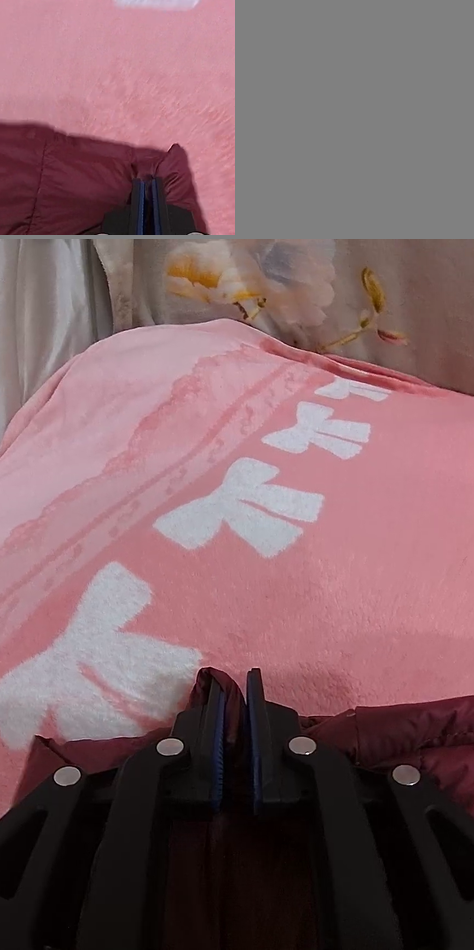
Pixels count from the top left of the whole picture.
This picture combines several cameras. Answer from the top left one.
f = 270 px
### How far into the scene is the pink fleece blanket at [232, 72], counting from the camera?
(A) 21.2 cm (B) 33.0 cm
A

### Quick check: how far is point [226, 26] from the pink fleece blanket at [232, 72]?
(A) 13.3 cm (B) 5.1 cm (C) 8.2 cm
C

### How far does the camera sit from point [234, 194]?
(A) 13.8 cm (B) 8.0 cm
A

### Please give distance of point [139, 47] from point [152, 42].
1.6 cm

### Report the depth difference of point [226, 26] with respect to point [39, 188].
(A) 12.4 cm (B) 19.5 cm
A

### Any idea how far point [39, 188] is from point [35, 34]?
(A) 17.4 cm (B) 11.6 cm (C) 39.4 cm (D) 26.2 cm
A

### What's the camera's distance to point [171, 97]?
(A) 31.5 cm (B) 51.6 cm (C) 19.3 cm (D) 84.4 cm
C

### Report the point-to-point distance between point [234, 194] and point [171, 97].
(A) 4.2 cm (B) 1.0 cm (C) 8.4 cm (D) 2.1 cm
C

